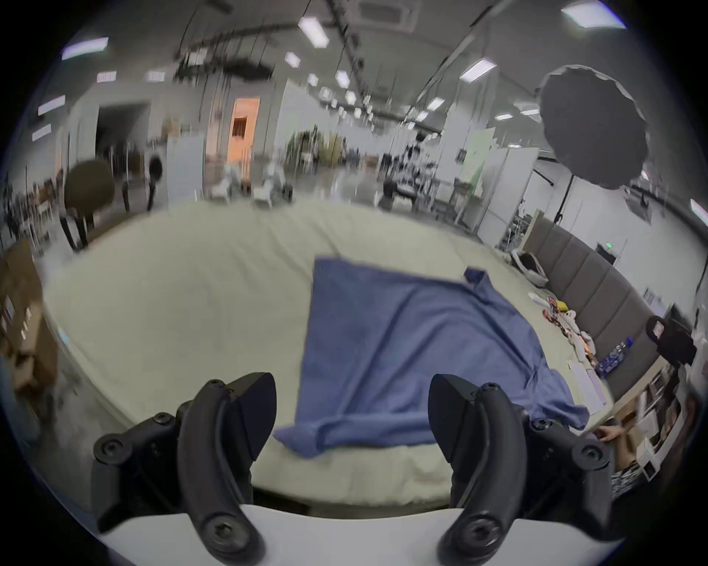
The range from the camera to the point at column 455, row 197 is 4233 millimetres.
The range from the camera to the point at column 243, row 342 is 274 millimetres.
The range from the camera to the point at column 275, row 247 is 516 millimetres.
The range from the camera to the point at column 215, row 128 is 4608 millimetres.
